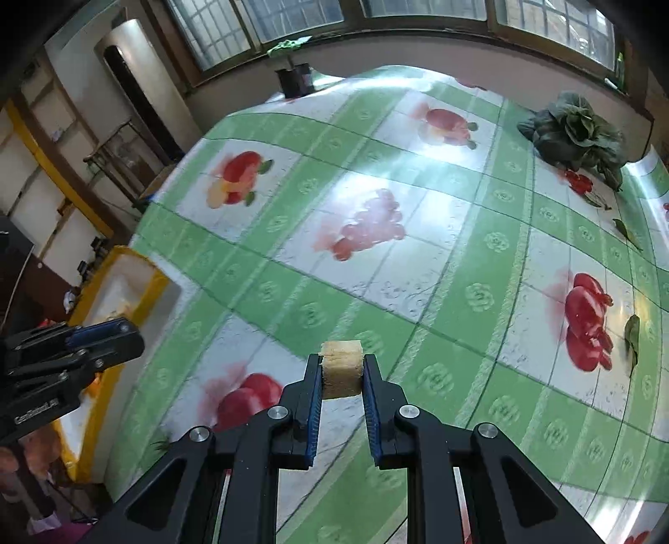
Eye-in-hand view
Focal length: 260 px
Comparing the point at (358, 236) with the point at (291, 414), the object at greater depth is the point at (358, 236).
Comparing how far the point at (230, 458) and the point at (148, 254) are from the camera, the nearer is the point at (230, 458).
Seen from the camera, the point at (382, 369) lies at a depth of 163 millimetres.
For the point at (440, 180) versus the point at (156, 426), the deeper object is the point at (440, 180).
